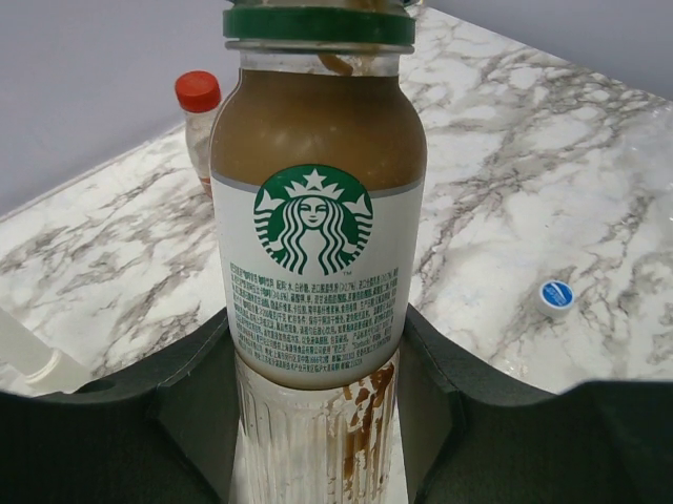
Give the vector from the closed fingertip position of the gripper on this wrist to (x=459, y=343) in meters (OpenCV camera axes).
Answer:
(0.110, 0.057, 0.208)

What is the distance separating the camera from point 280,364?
4.00 inches

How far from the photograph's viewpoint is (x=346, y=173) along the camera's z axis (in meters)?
0.079

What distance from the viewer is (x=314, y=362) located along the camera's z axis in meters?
0.100

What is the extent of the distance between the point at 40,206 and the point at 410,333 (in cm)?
58.3

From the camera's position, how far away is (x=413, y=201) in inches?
3.69

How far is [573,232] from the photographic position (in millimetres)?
411

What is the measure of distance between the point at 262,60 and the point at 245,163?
20 millimetres

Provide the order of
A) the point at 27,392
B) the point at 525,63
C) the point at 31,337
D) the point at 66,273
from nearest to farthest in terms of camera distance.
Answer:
the point at 31,337
the point at 27,392
the point at 66,273
the point at 525,63

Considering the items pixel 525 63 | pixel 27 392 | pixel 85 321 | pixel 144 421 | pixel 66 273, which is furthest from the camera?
pixel 525 63

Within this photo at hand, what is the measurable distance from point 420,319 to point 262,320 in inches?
1.96

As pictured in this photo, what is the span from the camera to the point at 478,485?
6.4 centimetres

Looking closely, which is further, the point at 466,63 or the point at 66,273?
the point at 466,63

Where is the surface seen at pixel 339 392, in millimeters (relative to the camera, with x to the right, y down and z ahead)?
(0, 35, 105)

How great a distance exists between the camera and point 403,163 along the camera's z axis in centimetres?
8.5

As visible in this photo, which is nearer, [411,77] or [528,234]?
[528,234]

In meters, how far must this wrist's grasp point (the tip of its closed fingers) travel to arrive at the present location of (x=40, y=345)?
0.300

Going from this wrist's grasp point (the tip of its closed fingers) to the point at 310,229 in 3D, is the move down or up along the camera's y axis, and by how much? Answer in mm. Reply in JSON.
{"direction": "up", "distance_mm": 24}

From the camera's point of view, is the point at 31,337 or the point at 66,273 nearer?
the point at 31,337

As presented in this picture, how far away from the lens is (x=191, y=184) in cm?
51.5

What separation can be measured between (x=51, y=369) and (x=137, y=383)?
12.87 inches

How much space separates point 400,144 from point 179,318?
0.370 m

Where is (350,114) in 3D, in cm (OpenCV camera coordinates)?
(0.2, -2.8, 8.0)

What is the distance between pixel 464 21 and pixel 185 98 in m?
0.559

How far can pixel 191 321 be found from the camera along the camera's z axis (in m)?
0.399

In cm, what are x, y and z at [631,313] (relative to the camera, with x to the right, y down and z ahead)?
(25.4, 4.9, 35.5)

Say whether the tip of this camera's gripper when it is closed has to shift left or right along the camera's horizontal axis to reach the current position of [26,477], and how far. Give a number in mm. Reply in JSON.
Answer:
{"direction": "left", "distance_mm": 28}
